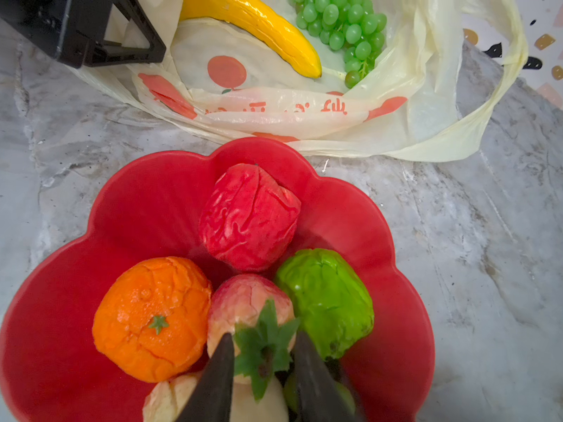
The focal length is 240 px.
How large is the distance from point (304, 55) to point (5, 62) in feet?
0.942

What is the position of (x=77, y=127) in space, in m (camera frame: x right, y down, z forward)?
(-0.180, -0.069, 0.195)

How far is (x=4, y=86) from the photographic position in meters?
0.187

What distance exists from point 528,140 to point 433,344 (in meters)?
0.396

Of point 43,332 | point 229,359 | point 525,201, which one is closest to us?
point 229,359

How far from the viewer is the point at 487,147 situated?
0.356 m

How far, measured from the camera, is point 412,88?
0.766 feet

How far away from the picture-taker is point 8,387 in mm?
102

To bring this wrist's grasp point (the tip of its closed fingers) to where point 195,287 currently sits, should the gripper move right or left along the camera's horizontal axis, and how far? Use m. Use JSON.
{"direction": "left", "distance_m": 0.045}

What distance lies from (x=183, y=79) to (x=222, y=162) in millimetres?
130

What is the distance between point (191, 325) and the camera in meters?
0.131

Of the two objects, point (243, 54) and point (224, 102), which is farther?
point (243, 54)

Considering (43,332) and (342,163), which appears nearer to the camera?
(43,332)

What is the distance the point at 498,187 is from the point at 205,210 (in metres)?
0.384

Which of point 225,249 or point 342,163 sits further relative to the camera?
point 342,163

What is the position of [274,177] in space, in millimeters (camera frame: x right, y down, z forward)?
(-6, -26, 197)

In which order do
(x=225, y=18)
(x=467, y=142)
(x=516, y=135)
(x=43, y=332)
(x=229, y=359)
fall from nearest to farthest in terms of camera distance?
1. (x=229, y=359)
2. (x=43, y=332)
3. (x=467, y=142)
4. (x=225, y=18)
5. (x=516, y=135)

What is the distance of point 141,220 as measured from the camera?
0.523 ft

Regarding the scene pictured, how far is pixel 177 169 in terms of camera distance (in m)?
0.165

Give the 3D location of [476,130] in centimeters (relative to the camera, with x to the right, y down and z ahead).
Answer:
(19.1, -7.4, 24.7)

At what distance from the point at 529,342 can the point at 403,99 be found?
27.1cm

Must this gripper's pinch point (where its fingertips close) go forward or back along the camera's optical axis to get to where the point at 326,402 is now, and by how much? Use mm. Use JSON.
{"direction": "back", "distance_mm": 32}

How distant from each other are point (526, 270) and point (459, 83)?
268 millimetres

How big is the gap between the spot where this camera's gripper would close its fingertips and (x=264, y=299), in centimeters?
2.6

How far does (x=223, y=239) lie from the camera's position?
13.8 centimetres

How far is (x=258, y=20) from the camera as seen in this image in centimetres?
26.7

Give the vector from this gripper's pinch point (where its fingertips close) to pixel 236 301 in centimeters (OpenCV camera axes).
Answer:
(-1.7, -0.8, 2.3)
